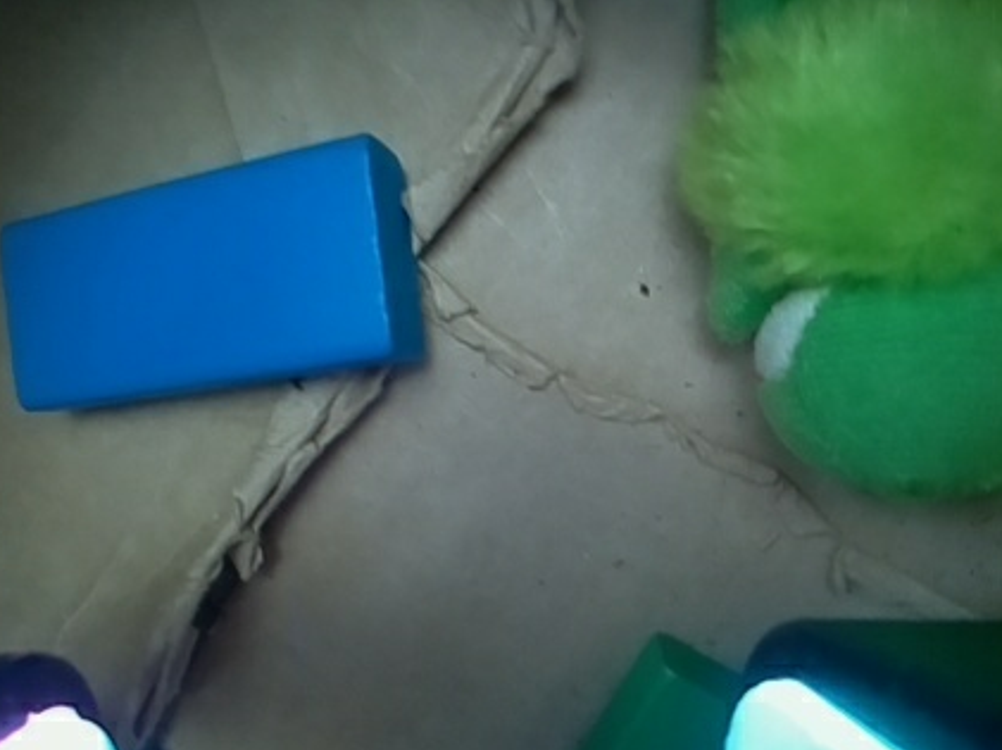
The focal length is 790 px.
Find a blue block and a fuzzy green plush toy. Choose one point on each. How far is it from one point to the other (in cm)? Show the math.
Blue block: at (270, 267), depth ≈ 11.2 cm
Fuzzy green plush toy: at (900, 144), depth ≈ 7.8 cm
Gap in the image plane ≈ 7.0 cm
Depth gap = 11.2 - 7.8 = 3.4 cm
Distance = √(gap in the image plane² + depth gap²) = √(7.0² + 3.4²) = 7.8 cm
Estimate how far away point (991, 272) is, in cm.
8.0
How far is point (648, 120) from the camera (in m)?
0.12
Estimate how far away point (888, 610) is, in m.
0.12
